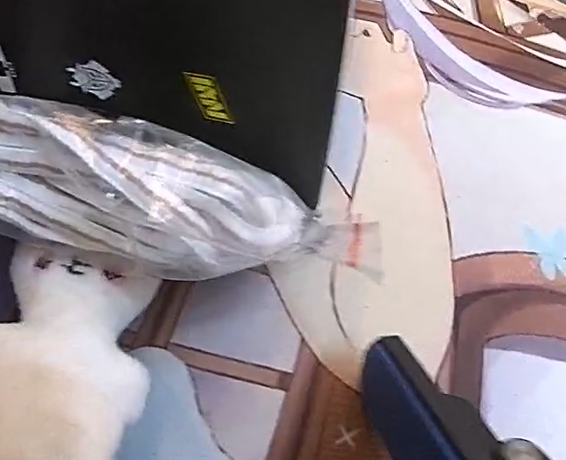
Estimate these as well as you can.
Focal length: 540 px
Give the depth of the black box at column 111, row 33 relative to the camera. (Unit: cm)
12.1 centimetres
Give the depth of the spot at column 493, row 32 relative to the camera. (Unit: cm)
22.7 centimetres
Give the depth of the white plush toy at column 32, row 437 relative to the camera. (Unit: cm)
7.5 centimetres
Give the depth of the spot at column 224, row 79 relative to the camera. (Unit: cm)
12.5 centimetres
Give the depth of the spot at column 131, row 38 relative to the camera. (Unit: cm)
12.0 centimetres
